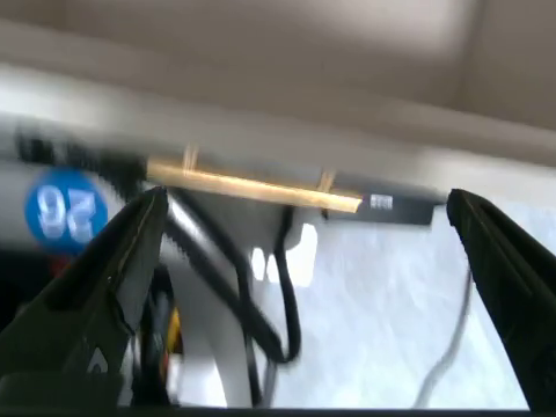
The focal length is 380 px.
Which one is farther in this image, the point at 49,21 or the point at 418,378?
the point at 418,378

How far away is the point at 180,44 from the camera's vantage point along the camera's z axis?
1.012ft

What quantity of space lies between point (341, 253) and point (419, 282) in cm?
18.9

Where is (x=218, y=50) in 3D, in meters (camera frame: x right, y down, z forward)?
(-0.049, -0.131, 0.311)

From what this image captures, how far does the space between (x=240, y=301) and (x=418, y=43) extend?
39.2cm

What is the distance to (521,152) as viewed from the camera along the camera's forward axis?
20.0cm

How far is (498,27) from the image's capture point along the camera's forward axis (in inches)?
11.01

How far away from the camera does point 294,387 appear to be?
35.34 inches

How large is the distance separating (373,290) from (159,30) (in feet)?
2.187

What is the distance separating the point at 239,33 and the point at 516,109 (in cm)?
21.4

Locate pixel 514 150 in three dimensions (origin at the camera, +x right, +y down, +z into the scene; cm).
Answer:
(12.7, -3.1, 20.0)

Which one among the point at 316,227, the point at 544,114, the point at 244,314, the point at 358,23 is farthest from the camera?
the point at 316,227

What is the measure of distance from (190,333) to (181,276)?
10.3cm

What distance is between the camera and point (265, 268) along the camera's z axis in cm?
78.0

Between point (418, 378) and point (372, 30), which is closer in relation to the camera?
point (372, 30)

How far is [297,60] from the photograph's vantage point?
31.5 cm

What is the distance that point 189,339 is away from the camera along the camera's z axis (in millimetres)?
566

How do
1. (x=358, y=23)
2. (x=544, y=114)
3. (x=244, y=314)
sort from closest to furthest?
1. (x=544, y=114)
2. (x=358, y=23)
3. (x=244, y=314)

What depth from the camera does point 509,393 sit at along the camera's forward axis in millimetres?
924

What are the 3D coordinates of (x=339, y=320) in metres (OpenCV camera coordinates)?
(0.137, 0.246, 0.831)

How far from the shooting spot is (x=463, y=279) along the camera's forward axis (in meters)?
0.807

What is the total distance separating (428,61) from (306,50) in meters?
0.105

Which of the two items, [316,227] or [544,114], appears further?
[316,227]
